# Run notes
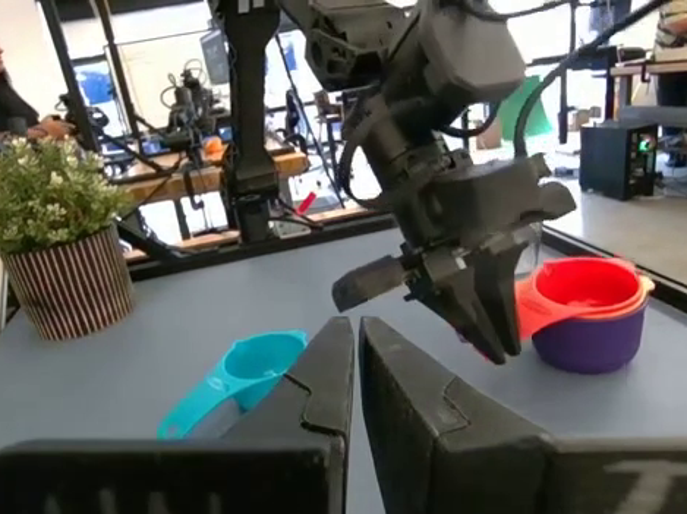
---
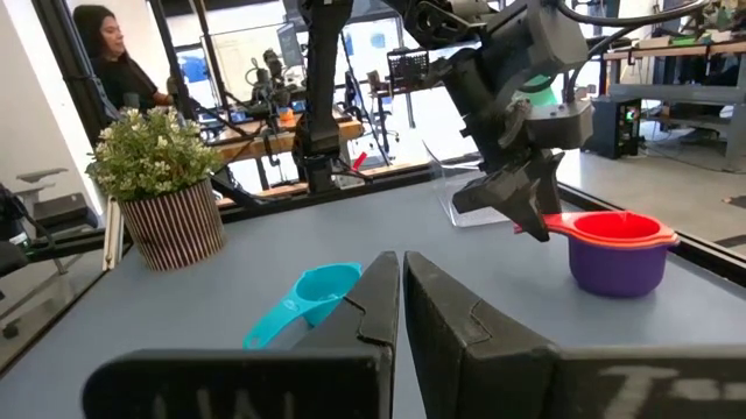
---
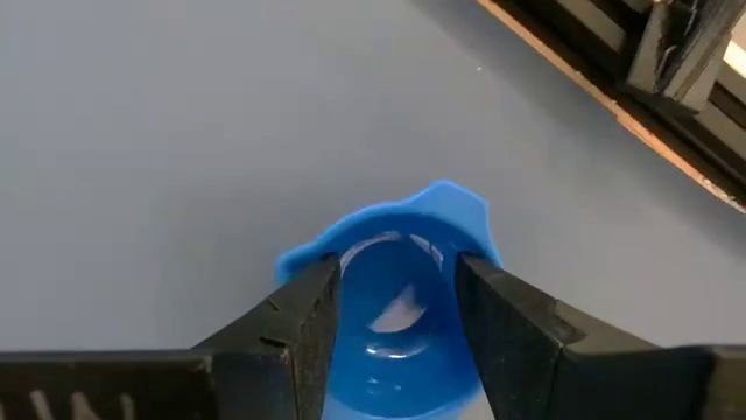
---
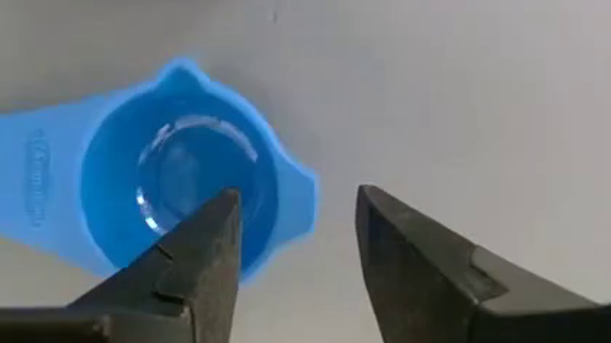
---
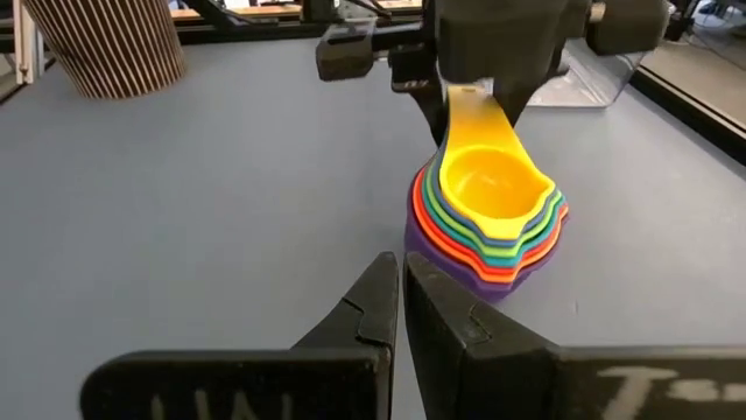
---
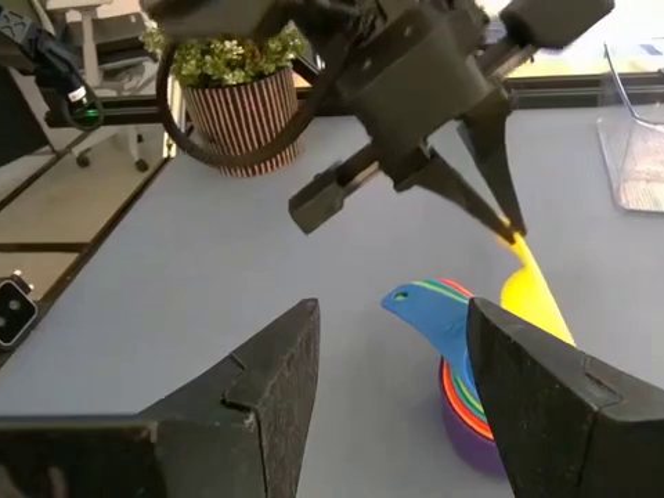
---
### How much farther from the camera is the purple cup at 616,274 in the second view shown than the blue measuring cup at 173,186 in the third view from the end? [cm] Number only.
20.9

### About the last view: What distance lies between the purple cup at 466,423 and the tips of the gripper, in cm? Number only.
15.4

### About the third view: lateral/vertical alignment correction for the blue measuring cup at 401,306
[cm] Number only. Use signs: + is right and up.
[-0.2, -1.2]

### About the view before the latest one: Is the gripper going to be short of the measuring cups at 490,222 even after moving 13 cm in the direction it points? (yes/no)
No.

